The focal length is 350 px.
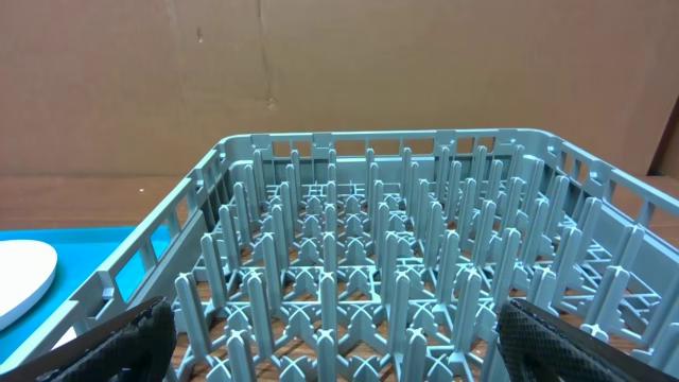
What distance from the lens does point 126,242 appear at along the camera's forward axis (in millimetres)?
272

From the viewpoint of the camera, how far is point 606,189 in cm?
39.7

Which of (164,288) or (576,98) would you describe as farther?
(576,98)

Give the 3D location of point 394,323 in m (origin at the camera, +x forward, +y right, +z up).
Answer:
(0.265, 0.044, -0.103)

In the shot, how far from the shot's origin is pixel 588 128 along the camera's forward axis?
1.947ft

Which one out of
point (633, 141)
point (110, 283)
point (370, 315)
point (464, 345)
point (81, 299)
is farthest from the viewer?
point (633, 141)

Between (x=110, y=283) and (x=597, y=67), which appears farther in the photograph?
(x=597, y=67)

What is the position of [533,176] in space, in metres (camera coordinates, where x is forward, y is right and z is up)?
(0.527, 0.303, 0.020)

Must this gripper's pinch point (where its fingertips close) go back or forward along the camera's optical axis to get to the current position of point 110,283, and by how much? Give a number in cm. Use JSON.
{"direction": "forward", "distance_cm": 15.0}

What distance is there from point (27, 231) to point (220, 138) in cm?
30.4

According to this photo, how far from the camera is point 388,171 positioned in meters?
0.540

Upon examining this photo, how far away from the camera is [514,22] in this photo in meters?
0.527

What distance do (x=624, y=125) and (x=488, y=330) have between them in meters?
0.538

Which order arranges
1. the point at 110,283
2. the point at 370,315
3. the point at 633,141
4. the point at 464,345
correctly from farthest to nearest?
the point at 633,141, the point at 370,315, the point at 464,345, the point at 110,283

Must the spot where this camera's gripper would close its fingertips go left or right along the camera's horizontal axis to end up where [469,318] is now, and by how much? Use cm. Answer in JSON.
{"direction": "right", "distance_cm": 10.3}

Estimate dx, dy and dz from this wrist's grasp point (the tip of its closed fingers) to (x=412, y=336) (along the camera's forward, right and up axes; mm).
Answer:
(154, 55, -72)

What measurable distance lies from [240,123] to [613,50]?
2.037ft

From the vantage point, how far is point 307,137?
52.8cm

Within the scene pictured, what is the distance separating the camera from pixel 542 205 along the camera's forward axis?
0.404 m

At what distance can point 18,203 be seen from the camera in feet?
1.859

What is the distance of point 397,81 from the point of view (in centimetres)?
56.9

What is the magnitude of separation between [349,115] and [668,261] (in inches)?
17.49

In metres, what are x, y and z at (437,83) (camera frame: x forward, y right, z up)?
(0.569, 0.168, 0.176)

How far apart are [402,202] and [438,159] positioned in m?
0.093

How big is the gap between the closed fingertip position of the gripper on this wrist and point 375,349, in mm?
228

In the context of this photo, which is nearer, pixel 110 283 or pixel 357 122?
pixel 110 283

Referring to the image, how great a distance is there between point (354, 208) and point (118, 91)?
0.461m
